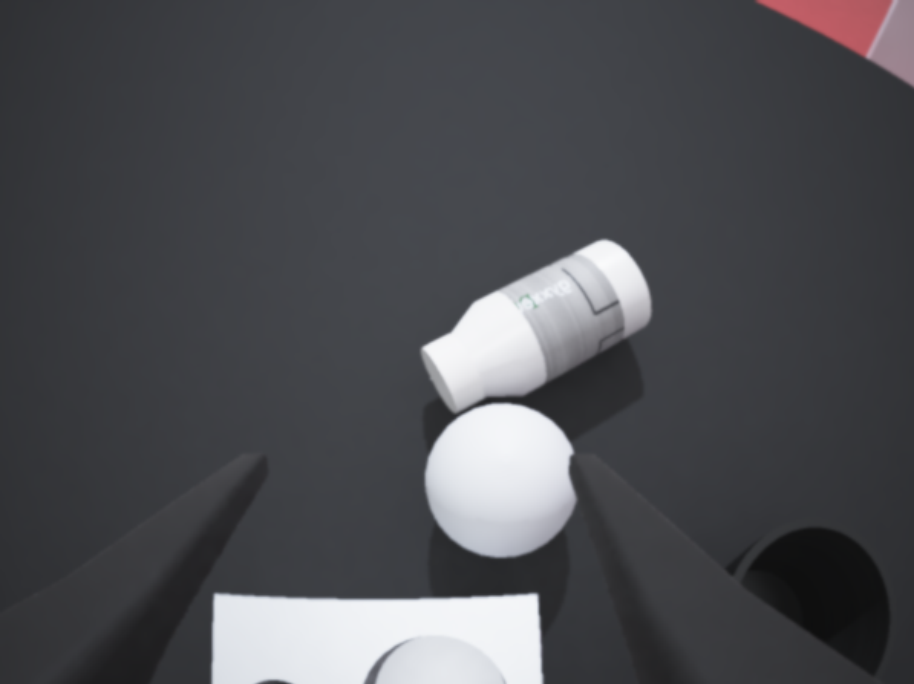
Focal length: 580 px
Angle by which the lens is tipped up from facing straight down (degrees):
28°
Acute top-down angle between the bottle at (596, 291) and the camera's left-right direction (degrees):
30°
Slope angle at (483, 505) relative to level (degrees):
36°
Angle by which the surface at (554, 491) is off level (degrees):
43°
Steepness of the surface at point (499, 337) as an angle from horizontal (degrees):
27°
